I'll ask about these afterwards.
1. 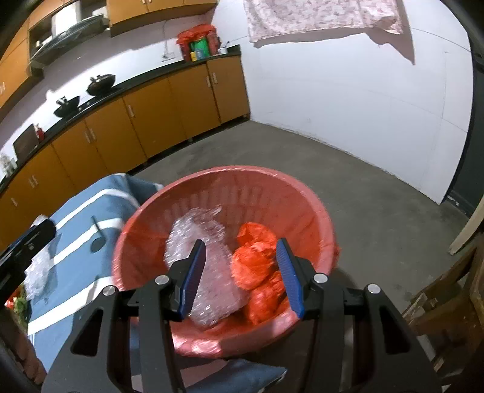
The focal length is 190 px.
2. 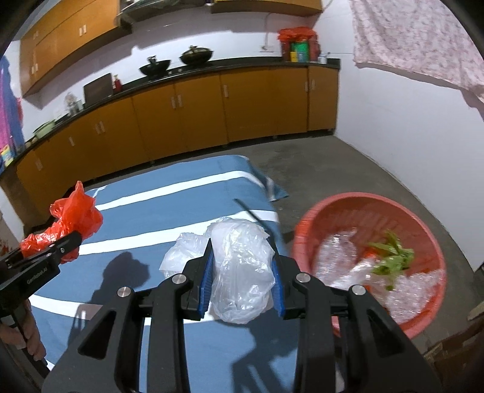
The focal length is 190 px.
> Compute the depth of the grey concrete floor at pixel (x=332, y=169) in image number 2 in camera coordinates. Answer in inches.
50.7
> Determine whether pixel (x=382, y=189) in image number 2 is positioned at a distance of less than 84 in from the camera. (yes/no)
yes
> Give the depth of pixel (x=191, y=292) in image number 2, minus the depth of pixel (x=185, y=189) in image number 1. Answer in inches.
-9.6
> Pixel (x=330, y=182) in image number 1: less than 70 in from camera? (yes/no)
yes
